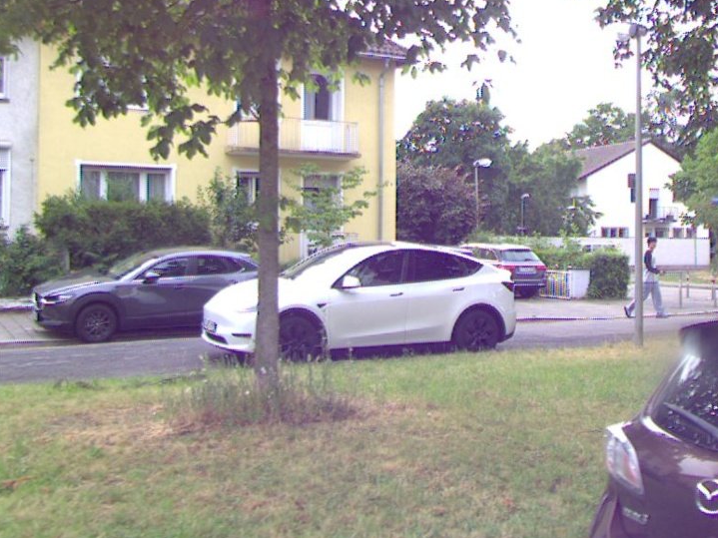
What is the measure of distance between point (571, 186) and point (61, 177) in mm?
48573

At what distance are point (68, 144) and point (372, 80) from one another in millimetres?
8793

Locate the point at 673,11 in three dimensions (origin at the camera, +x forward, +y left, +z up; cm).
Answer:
(1685, -555, 437)

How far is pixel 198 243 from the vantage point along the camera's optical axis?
23177mm

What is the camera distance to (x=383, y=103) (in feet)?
94.2

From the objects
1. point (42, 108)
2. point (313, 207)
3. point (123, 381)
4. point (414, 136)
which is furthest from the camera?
point (414, 136)

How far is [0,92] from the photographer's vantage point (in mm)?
24146

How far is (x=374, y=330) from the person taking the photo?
13.7 meters

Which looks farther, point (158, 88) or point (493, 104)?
point (493, 104)

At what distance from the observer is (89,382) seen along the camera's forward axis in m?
10.7

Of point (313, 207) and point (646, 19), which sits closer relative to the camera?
point (646, 19)

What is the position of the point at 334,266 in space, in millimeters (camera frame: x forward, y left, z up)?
(13515, 333, 44)

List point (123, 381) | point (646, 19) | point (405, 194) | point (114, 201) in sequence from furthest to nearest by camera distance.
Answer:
1. point (405, 194)
2. point (114, 201)
3. point (646, 19)
4. point (123, 381)

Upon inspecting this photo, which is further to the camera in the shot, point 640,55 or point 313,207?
point 313,207

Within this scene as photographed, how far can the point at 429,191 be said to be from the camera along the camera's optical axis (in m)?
37.3

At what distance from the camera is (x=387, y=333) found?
13.8 meters

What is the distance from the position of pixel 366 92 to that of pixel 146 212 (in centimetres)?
925

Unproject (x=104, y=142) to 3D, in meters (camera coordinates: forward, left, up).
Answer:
(25.19, 6.41, 3.09)

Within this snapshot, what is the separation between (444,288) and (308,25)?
6.30 meters

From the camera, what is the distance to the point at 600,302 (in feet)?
81.7

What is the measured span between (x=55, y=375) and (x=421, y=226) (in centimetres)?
2622

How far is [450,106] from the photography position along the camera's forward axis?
5655 cm

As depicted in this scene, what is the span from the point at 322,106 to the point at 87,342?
13954 mm
